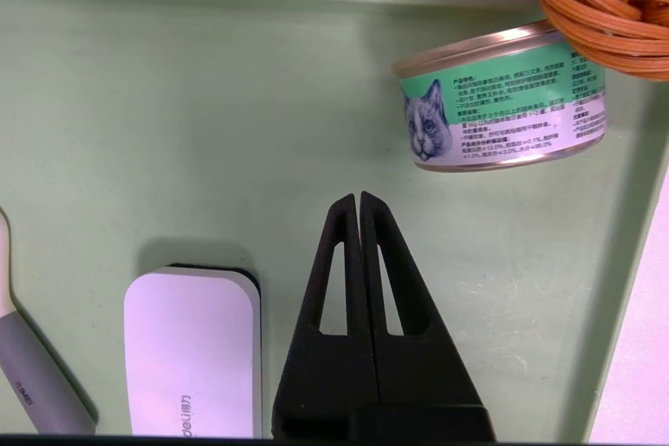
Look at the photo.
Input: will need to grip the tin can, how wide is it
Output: Approx. 3.7 centimeters
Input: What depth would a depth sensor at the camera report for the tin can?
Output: Approx. 11.0 centimeters
